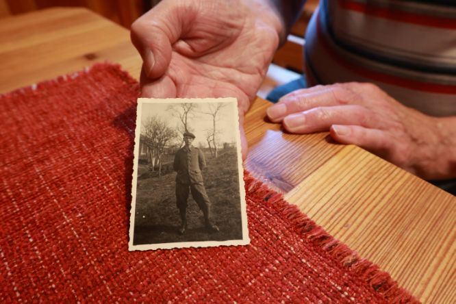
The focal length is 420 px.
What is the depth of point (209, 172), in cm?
23.6
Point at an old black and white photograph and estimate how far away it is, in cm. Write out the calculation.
Position in the image: (187, 174)
Edges: (186, 246), (189, 99)
Apparent size = √((189 - 186)² + (246 - 99)²) = 147 px
Physical size ≈ 8.2 cm
Distance from the camera = focal length × physical size / apparent size = 420 × 8.2 / 147 = 23.4 cm
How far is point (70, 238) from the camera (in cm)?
22.0
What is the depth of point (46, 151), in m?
0.275
